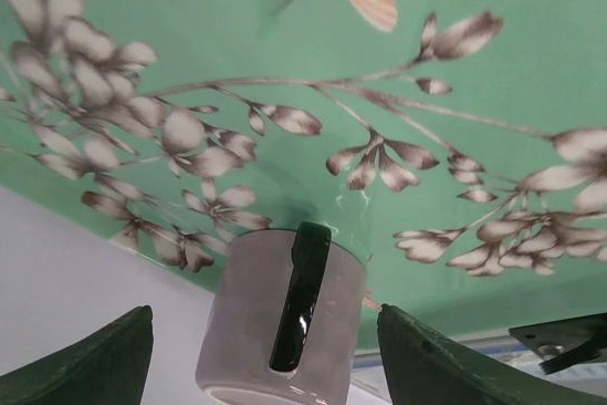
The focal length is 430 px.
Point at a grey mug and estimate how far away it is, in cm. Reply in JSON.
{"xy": [240, 312], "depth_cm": 22.5}
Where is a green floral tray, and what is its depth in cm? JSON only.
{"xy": [533, 80], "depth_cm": 13.5}
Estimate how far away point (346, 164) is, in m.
0.185
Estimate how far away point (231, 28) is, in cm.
14.3
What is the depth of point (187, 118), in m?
0.183
